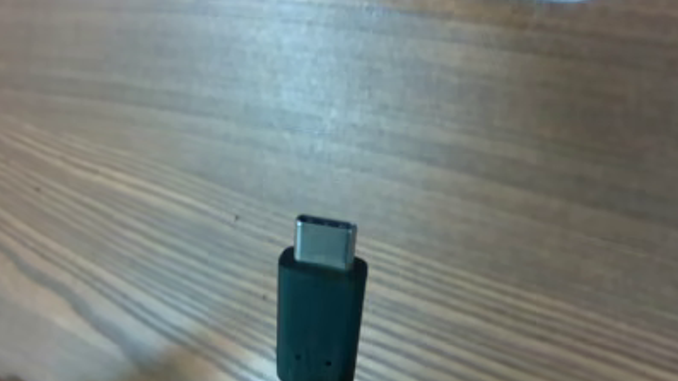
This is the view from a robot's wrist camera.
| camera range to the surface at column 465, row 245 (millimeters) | 289 |
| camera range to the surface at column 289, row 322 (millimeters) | 82 |
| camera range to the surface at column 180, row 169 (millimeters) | 374 |
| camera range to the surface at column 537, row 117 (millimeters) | 276 |
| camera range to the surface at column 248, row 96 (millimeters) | 350 |
